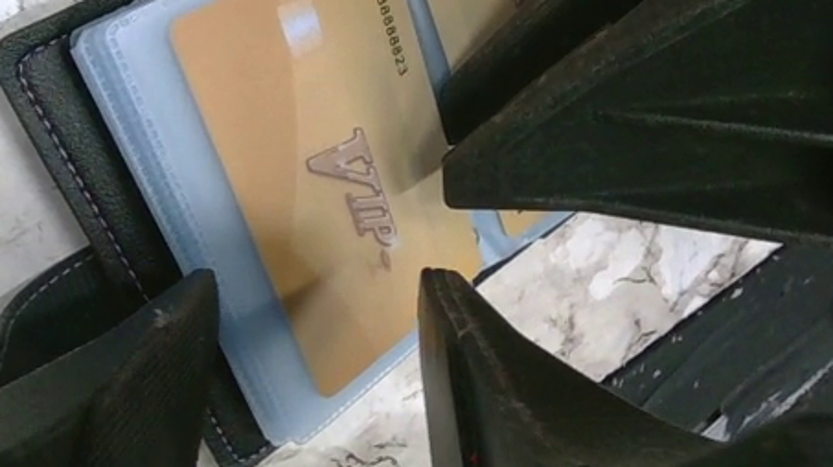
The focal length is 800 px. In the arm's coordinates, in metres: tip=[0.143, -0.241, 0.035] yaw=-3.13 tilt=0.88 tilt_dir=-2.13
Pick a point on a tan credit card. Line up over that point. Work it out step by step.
Tan credit card: pixel (302, 65)
Going straight down, the gripper lands at: (278, 267)
Offset right in the picture ≈ 0.004 m
Offset up in the picture ≈ 0.041 m
Picture right, in the arm's axes = (cos(yaw), sin(yaw)) = (cos(-3.13), sin(-3.13)) = (-1.000, -0.012)
Picture up, in the arm's axes = (-sin(yaw), cos(yaw)) = (0.012, -1.000)
Move = offset right × picture right + offset up × picture up = 0.004 × (-1.000, -0.012) + 0.041 × (0.012, -1.000) = (-0.004, -0.041) m
New position = tip + move = (0.143, -0.241) + (-0.004, -0.041) = (0.139, -0.282) m
Length of the move = √((-0.004)² + (-0.041)²) = 0.041 m
Lined up to begin with (within 0.02 m)? 0.041 ≥ 0.02, so no
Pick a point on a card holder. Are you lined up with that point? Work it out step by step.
Card holder: pixel (129, 263)
Going straight down, the gripper lands at: (278, 267)
Offset right in the picture ≈ -0.029 m
Offset up in the picture ≈ 0.004 m
Picture right, in the arm's axes = (cos(yaw), sin(yaw)) = (cos(-3.13), sin(-3.13)) = (-1.000, -0.012)
Picture up, in the arm's axes = (-sin(yaw), cos(yaw)) = (0.012, -1.000)
Move = offset right × picture right + offset up × picture up = -0.029 × (-1.000, -0.012) + 0.004 × (0.012, -1.000) = (0.029, -0.004) m
New position = tip + move = (0.143, -0.241) + (0.029, -0.004) = (0.172, -0.245) m
Length of the move = √(0.029² + (-0.004)²) = 0.029 m
Lined up (within 0.02 m)? 0.029 ≥ 0.02, so no
